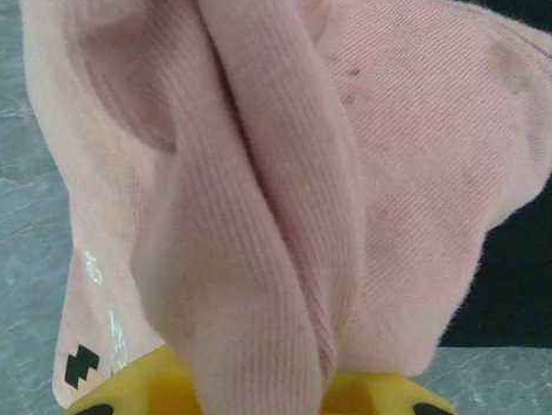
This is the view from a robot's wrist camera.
closest between the surface at column 272, row 247 and the surface at column 445, row 130: The surface at column 272, row 247
the surface at column 42, row 331 range from camera: 25.7 cm
lens-to-surface at column 381, row 25 distance: 8.6 cm
nearer of the surface at column 532, row 357 and the surface at column 204, row 283: The surface at column 204, row 283
the surface at column 16, row 90 ↔ the surface at column 381, row 25 distance: 24.6 cm
